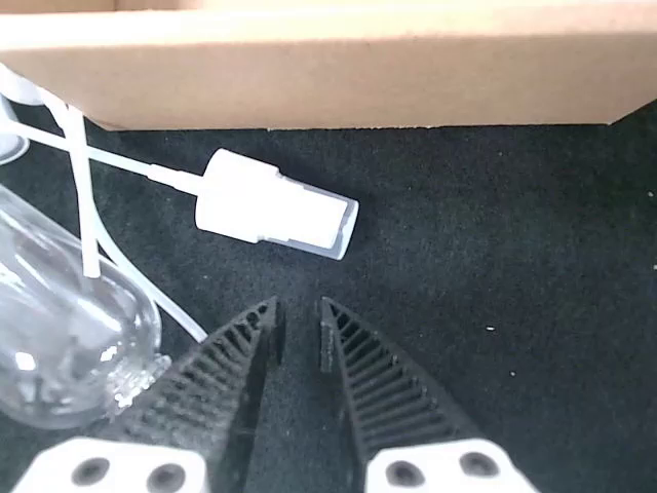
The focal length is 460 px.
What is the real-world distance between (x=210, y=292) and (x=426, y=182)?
0.280ft

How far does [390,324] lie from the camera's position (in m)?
0.16

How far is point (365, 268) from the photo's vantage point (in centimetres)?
16.3

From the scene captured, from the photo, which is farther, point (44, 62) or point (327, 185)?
point (327, 185)

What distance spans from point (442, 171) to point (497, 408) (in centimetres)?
8.3

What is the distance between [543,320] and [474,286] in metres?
0.03

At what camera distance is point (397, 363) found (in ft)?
0.34

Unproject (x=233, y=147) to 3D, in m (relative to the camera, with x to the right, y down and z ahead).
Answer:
(-0.032, -0.034, 0.168)

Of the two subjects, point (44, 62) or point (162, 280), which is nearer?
point (44, 62)

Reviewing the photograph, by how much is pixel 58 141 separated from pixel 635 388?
8.31 inches

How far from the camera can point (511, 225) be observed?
16.2 centimetres

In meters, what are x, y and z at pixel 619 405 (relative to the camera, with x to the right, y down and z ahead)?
(0.099, 0.055, 0.155)

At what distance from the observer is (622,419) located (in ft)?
0.51

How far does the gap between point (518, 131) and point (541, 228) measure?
35 mm

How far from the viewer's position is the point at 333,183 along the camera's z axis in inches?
6.51

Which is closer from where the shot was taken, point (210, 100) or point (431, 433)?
point (431, 433)

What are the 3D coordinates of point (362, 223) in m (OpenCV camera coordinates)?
(0.015, -0.006, 0.165)

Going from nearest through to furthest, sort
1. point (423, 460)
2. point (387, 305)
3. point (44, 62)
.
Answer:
1. point (423, 460)
2. point (44, 62)
3. point (387, 305)

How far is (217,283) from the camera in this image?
0.539ft

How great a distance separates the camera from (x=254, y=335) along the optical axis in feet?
0.37

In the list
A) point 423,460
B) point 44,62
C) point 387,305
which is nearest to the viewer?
point 423,460

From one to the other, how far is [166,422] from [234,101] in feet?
0.33

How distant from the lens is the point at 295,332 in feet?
0.53
